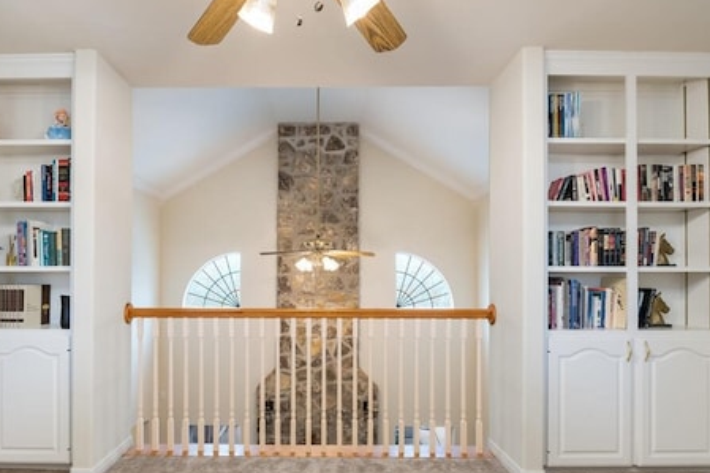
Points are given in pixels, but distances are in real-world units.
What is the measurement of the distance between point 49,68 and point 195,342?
4066 mm

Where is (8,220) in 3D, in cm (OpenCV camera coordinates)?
(-212, -10, 280)

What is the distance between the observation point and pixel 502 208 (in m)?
3.05

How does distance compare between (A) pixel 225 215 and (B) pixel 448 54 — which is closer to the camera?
(B) pixel 448 54

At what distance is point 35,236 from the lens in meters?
2.61

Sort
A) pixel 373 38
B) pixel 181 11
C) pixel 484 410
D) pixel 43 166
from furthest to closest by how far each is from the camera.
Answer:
pixel 484 410, pixel 43 166, pixel 181 11, pixel 373 38

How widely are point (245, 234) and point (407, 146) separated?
8.24 ft

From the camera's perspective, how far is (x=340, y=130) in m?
6.78

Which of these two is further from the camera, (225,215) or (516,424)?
(225,215)

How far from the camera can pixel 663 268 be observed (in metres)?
2.77

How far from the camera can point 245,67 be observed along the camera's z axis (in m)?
2.83

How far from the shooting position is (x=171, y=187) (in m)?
6.64

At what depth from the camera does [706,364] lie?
2.79 meters

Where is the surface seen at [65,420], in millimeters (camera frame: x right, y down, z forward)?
(-1612, 1021, 2486)

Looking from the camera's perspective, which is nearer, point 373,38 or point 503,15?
point 373,38

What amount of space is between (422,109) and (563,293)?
9.85 feet

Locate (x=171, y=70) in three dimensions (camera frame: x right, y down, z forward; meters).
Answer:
(-1.09, -0.97, 2.83)

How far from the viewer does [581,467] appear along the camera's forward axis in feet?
8.83

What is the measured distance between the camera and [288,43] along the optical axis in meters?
2.59

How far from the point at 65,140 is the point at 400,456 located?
270 cm

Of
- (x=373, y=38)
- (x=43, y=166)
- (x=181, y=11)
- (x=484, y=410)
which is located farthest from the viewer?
(x=484, y=410)

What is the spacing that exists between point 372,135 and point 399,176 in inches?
26.8

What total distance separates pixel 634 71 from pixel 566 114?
0.43 meters
